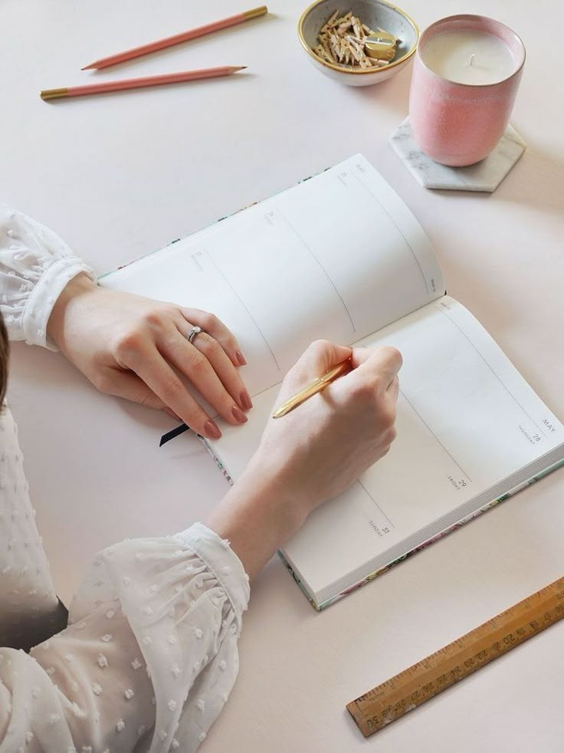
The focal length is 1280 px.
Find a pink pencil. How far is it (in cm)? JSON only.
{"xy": [139, 82], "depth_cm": 105.4}
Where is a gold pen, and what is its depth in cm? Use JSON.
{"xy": [313, 388], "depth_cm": 84.5}
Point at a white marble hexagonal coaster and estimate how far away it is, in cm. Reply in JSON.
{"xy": [457, 175], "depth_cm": 99.8}
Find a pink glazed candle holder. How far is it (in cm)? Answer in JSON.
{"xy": [455, 92], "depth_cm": 93.2}
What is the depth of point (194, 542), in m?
0.814
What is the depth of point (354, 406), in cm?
84.1
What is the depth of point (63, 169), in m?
1.013
